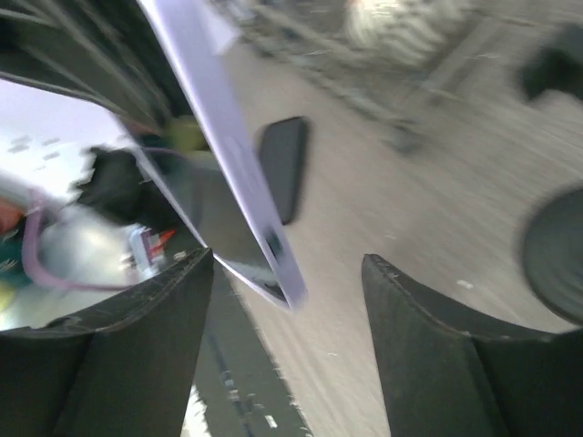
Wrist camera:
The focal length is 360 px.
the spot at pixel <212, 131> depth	97 mm
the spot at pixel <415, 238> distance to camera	334 mm
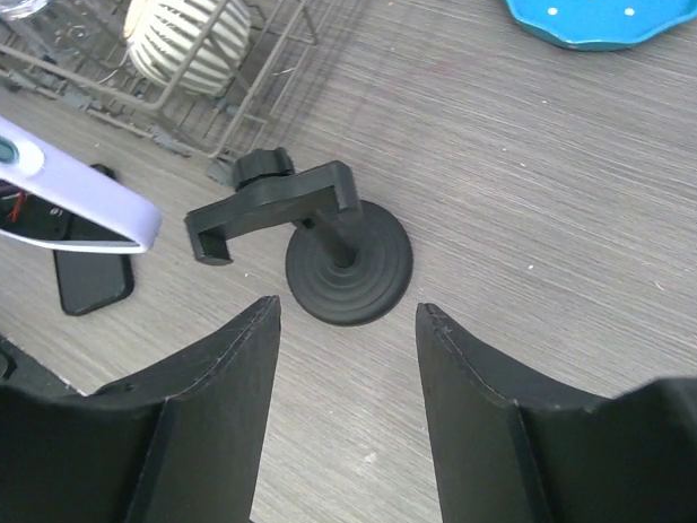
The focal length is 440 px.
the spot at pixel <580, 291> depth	349 mm
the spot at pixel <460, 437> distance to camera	88 mm
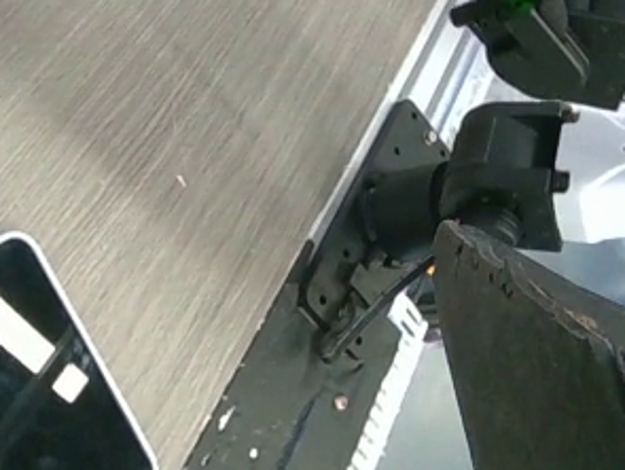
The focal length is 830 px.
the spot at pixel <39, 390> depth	390 mm
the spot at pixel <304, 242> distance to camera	546 mm
